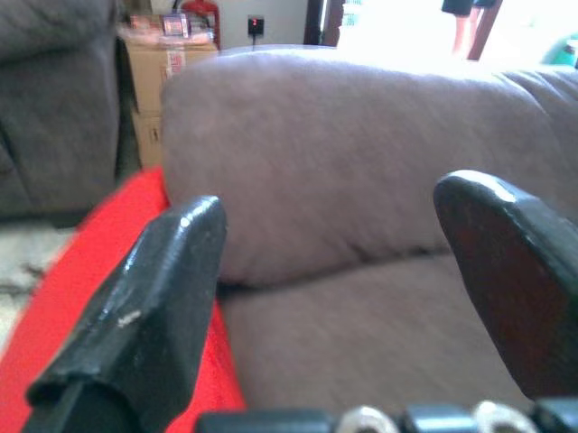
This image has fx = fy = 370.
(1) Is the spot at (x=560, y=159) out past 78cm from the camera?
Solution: No.
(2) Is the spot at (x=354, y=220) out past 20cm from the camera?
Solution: Yes.
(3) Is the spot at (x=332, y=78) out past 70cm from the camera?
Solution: No.
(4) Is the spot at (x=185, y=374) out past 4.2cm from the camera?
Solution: Yes.
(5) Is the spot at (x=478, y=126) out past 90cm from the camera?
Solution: No.
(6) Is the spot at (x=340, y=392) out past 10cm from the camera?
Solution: Yes.
